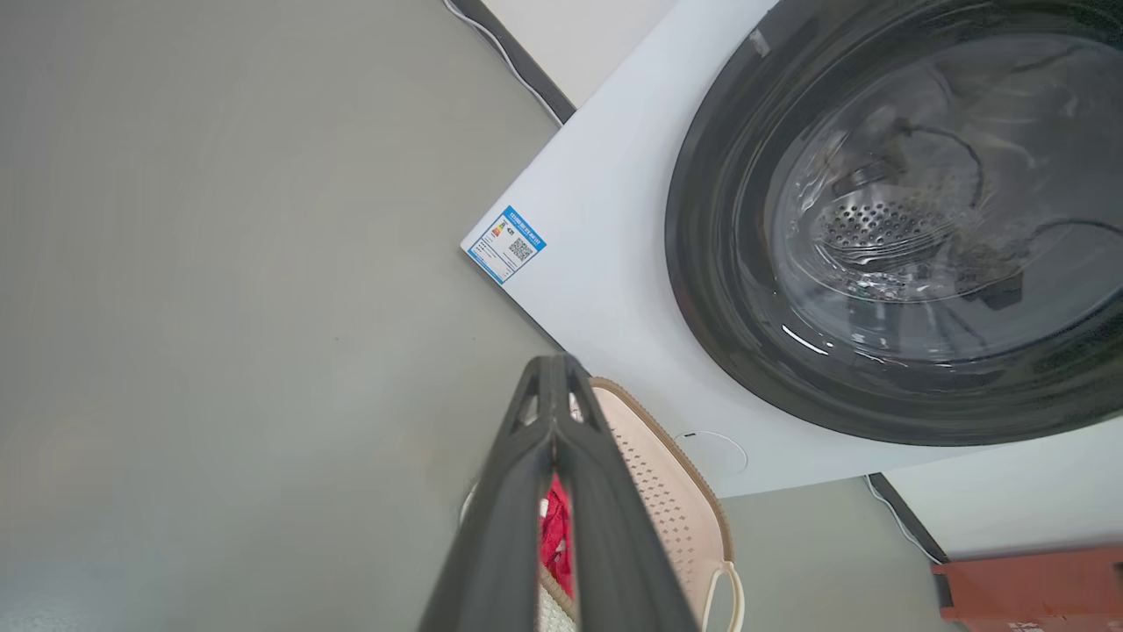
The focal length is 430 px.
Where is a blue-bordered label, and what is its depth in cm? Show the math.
Position in the image: (509, 244)
Endpoints: (487, 228), (524, 265)
Size in the image = sqrt((524 - 487)^2 + (265 - 228)^2) = 52 px
True size ≈ 7.0 cm
Distance from the camera = focal length * true size / size in the image = 430 * 7.0 / 52 = 57.9 cm
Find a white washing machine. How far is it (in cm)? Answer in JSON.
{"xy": [804, 235], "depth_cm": 45.5}
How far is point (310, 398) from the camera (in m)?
0.41
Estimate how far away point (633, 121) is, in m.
0.44
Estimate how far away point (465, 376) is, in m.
0.55
